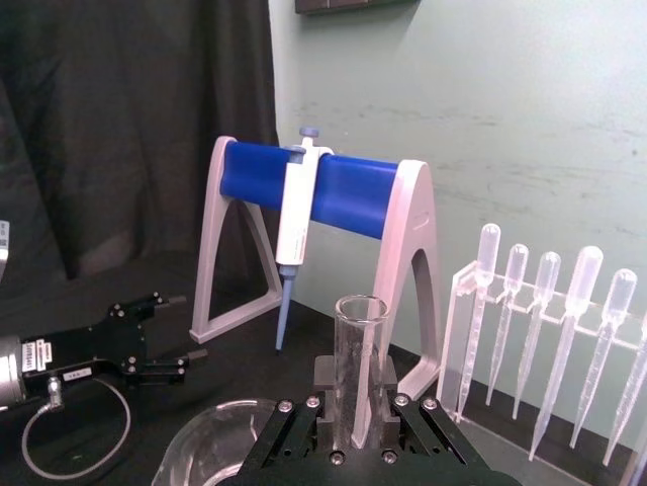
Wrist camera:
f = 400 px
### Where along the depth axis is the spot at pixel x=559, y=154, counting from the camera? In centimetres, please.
60.9 cm or so.

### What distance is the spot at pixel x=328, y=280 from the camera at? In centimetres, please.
It's about 102.0 cm away.

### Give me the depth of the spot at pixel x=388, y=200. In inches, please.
Around 14.0 in.

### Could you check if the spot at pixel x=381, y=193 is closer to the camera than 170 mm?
no

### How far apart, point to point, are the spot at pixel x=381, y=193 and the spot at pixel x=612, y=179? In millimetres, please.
approx 430 mm

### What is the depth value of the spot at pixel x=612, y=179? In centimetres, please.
It's 57.5 cm away.

